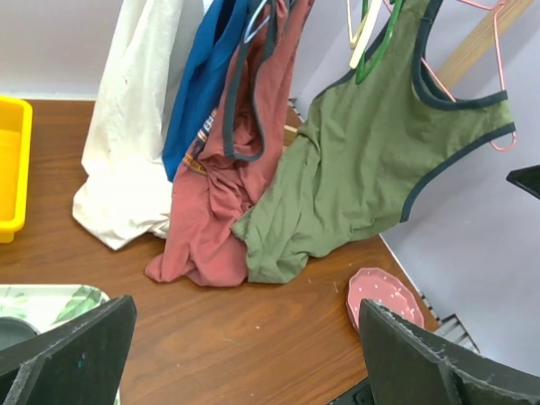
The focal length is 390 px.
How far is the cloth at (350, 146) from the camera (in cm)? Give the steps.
Real size ≈ 30.0 cm
Edges: (313, 102), (408, 216)
Apparent size = √((408 - 313)² + (216 - 102)²) = 148 px
Depth = focal length × real size / apparent size = 390 × 30.0 / 148 = 79.1 cm
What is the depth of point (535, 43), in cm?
69.7
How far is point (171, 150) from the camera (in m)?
0.649
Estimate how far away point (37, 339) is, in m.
0.098
